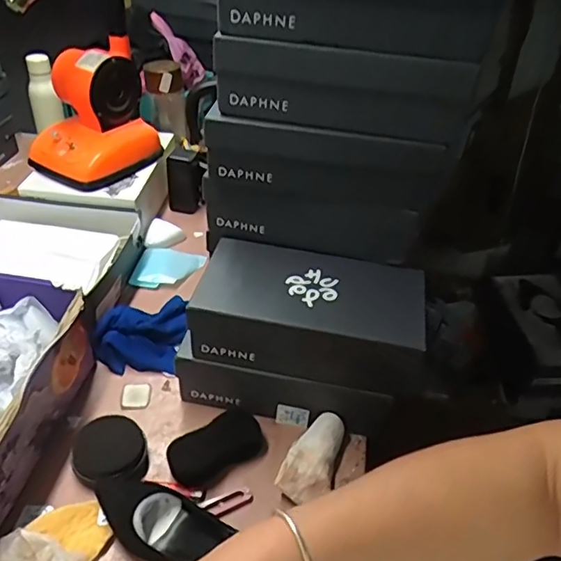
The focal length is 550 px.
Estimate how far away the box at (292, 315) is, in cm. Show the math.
Endpoints: (188, 303), (426, 343)
Real size ≈ 33.1 cm
Apparent size = sqrt((426 - 188)^2 + (343 - 303)^2) = 241 px
Depth = focal length * real size / apparent size = 550 * 33.1 / 241 = 75.5 cm
